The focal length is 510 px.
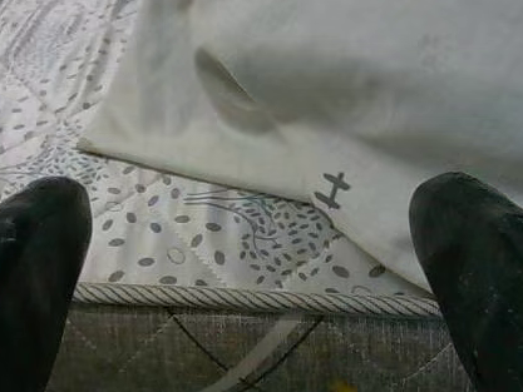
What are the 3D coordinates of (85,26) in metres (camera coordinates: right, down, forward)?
(-0.160, -0.154, 0.444)

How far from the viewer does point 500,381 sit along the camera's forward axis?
75 mm

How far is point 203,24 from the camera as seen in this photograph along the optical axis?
27.0cm

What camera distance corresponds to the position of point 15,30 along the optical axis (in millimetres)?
452

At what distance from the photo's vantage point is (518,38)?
182 millimetres

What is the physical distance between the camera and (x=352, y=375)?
0.253 meters

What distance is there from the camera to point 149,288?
25.4 cm

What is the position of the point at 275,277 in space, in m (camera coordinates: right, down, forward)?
(0.006, 0.040, 0.255)

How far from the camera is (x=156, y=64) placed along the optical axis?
32.2cm

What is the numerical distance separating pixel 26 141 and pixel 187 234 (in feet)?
0.494

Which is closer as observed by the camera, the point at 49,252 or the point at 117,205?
the point at 49,252

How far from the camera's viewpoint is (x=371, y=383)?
0.254 metres

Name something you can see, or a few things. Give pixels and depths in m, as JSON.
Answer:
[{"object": "pillow", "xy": [418, 47], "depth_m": 0.203}]

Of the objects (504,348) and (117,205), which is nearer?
(504,348)

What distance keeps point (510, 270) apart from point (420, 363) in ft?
0.627

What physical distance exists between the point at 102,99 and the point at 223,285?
7.46 inches

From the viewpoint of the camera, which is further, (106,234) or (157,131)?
(157,131)

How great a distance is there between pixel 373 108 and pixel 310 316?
3.96 inches
